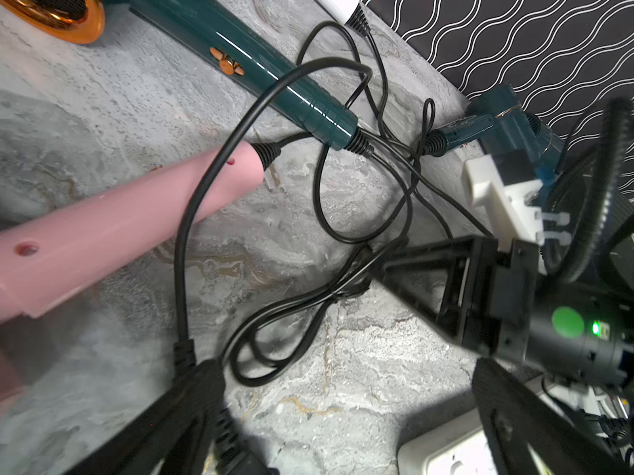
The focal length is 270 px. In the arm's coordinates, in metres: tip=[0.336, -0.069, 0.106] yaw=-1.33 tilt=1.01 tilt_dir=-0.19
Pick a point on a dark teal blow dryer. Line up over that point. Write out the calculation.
Dark teal blow dryer: pixel (198, 22)
Where the gripper would land: (266, 363)
Error right in the picture ≈ -0.080 m
Error up in the picture ≈ 0.181 m
Picture right, in the arm's axes = (cos(yaw), sin(yaw)) = (cos(-1.33), sin(-1.33)) = (0.238, -0.971)
Picture up, in the arm's axes = (-sin(yaw), cos(yaw)) = (0.971, 0.238)
Move = error right * picture right + error up * picture up = -0.080 * (0.238, -0.971) + 0.181 * (0.971, 0.238) = (0.157, 0.121) m
New position = tip + move = (0.336, -0.069) + (0.157, 0.121) = (0.493, 0.052) m
Distance to move = sqrt(0.157^2 + 0.121^2) = 0.198 m
Lined up before moving (within 0.02 m)? 0.198 >= 0.02, so no
